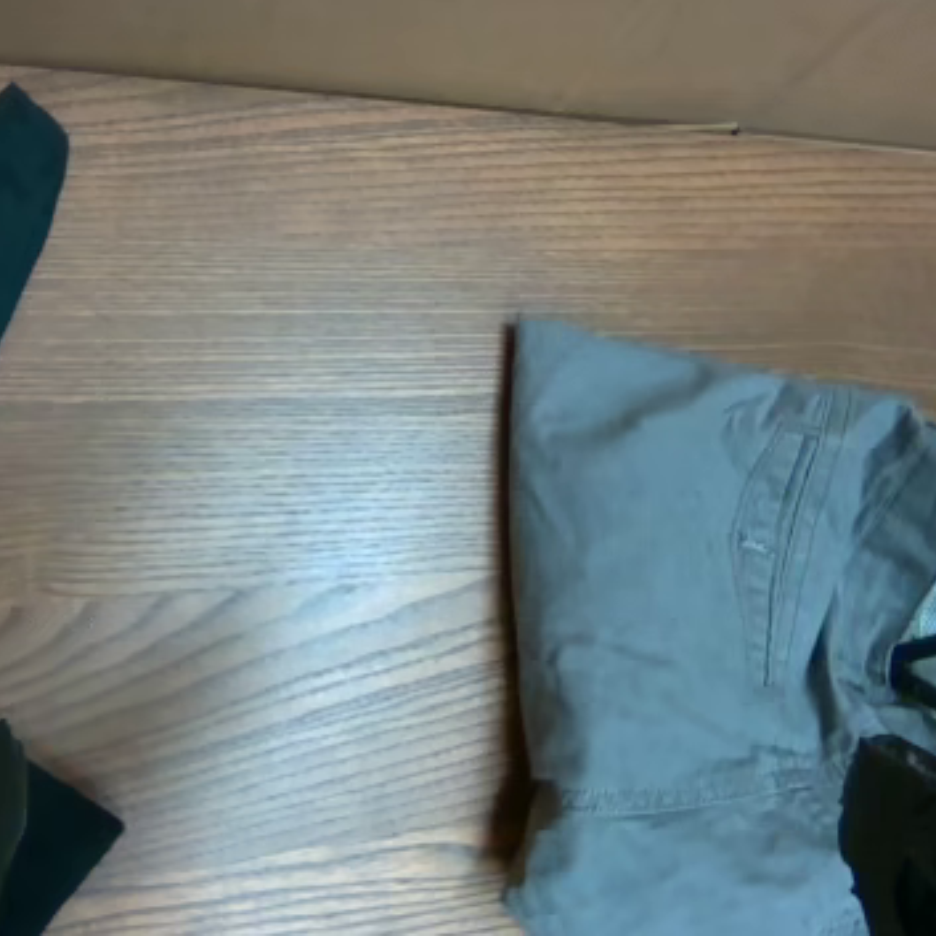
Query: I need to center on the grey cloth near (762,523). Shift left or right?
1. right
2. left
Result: 1
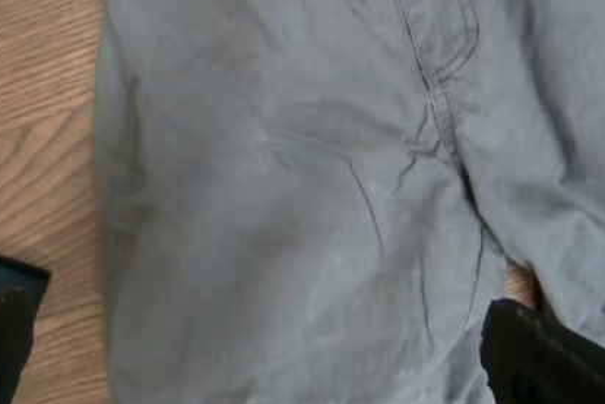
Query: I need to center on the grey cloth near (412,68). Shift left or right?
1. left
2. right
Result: 2
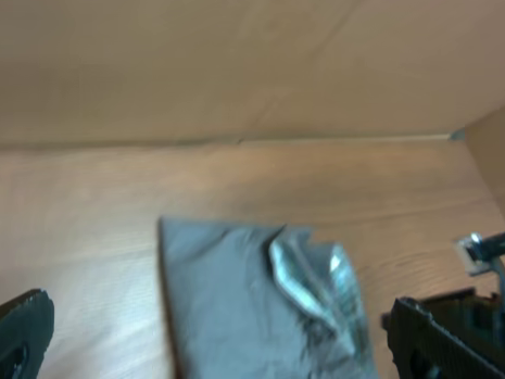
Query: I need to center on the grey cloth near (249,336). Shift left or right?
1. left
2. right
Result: 2
